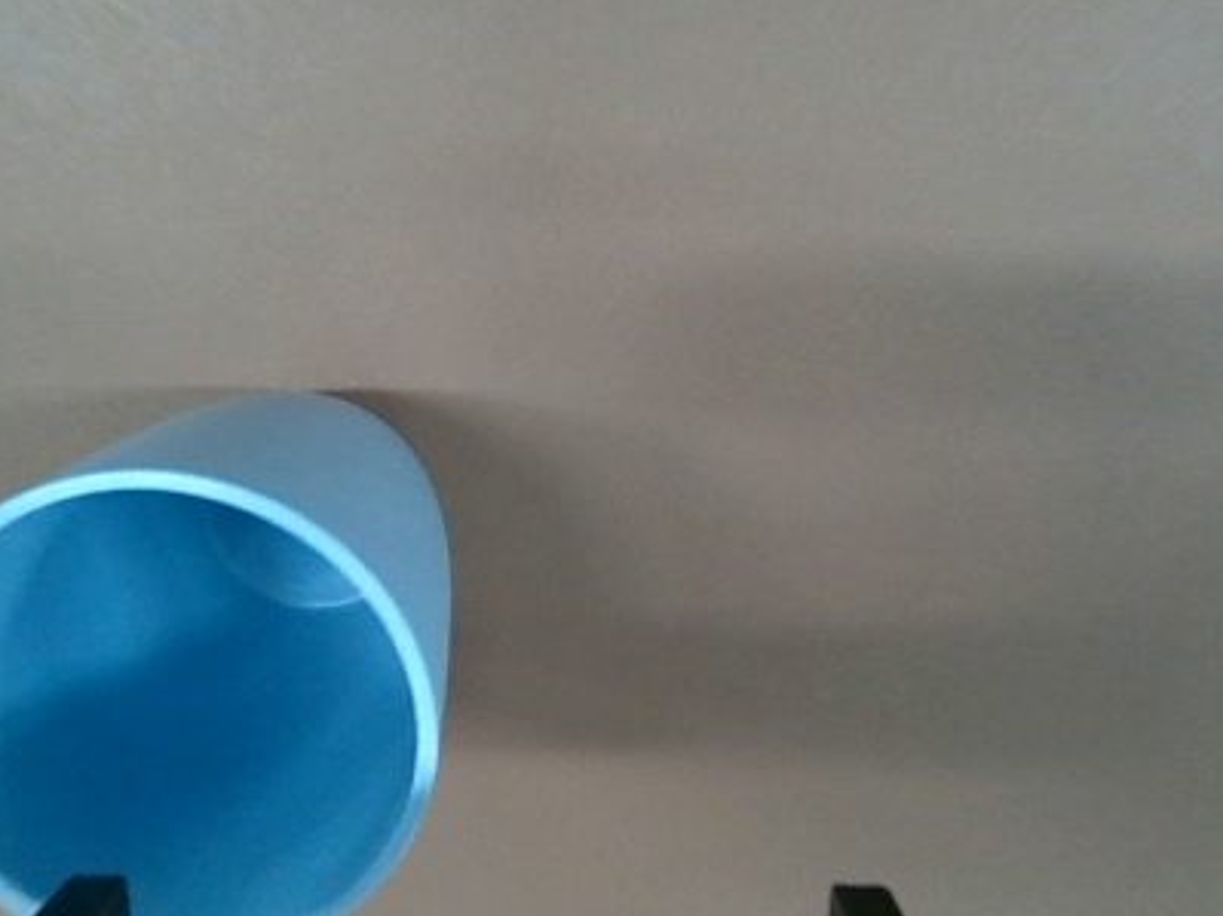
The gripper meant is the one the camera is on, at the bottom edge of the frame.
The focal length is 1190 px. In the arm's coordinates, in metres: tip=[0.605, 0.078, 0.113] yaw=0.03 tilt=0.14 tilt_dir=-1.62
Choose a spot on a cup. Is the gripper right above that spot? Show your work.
Cup: pixel (182, 706)
Where the gripper would land: (522, 606)
Error right in the image ~ -0.065 m
Error up in the image ~ -0.002 m
Image right, in the arm's axes = (cos(yaw), sin(yaw)) = (cos(0.03), sin(0.03)) = (1.000, 0.030)
Image up, in the arm's axes = (-sin(yaw), cos(yaw)) = (-0.030, 1.000)
Move = error right * image right + error up * image up = -0.065 * (1.000, 0.030) + (-0.002) * (-0.030, 1.000) = (-0.065, -0.004) m
New position = tip + move = (0.605, 0.078) + (-0.065, -0.004) = (0.540, 0.074) m
Distance to move = sqrt((-0.065)**2 + (-0.004)**2) = 0.065 m
Lined up (within 0.02 m)? 0.065 >= 0.02, so no
